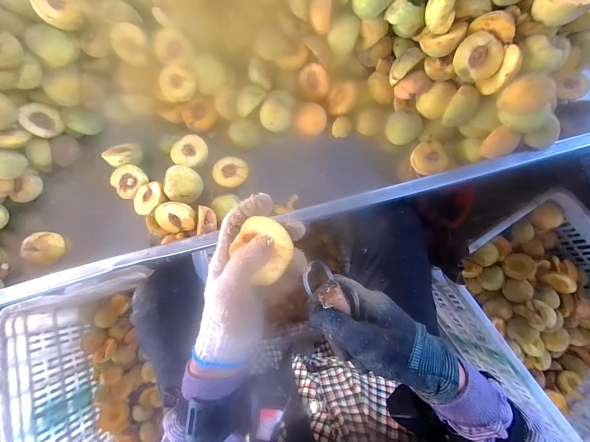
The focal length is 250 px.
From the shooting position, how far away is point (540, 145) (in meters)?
0.398

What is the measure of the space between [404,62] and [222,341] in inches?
18.55

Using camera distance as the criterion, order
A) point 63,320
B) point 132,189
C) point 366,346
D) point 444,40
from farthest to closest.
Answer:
point 63,320
point 132,189
point 444,40
point 366,346

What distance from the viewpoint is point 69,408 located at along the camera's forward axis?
62.8cm

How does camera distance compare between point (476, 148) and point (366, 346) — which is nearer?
point (366, 346)

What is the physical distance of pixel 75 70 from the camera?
1.401ft

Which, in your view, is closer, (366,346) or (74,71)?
(366,346)

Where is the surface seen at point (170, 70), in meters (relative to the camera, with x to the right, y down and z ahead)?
(-0.214, -0.259, 0.435)

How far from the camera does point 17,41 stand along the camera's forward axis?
0.400 metres

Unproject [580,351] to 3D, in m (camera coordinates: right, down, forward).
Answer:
(0.735, 0.336, 0.649)

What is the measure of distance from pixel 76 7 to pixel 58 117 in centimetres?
18.4

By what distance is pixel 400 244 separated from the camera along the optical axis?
0.387 m

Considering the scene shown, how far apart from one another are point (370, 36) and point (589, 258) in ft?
2.327

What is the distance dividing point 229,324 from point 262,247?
0.227ft

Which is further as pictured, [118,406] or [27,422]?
[118,406]

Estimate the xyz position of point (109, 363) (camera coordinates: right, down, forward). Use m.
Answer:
(-0.525, 0.405, 0.716)

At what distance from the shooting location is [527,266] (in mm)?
552

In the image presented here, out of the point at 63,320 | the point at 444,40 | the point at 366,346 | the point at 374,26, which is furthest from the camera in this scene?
the point at 63,320

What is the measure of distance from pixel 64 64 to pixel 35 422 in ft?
2.446

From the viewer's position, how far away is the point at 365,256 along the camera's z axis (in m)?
0.407

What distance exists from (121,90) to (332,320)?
1.919ft

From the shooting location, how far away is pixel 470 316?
584 mm

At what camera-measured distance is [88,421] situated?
0.655 meters
